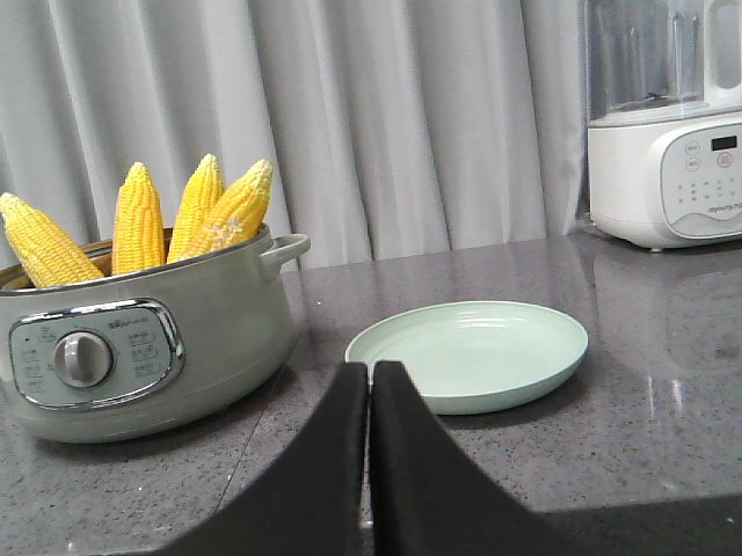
**Question:** Robot, how far forward along the approach axis is the pale green plate located at 470,351 from your fingertips? A rough figure will do. Spell it out.
**Answer:** thirty-four centimetres

**Question:** Could you work out how far sideways the hand has to go to line up with the pale green plate located at 470,351? A rough figure will do. Spell it out.
**Answer:** right by nine centimetres

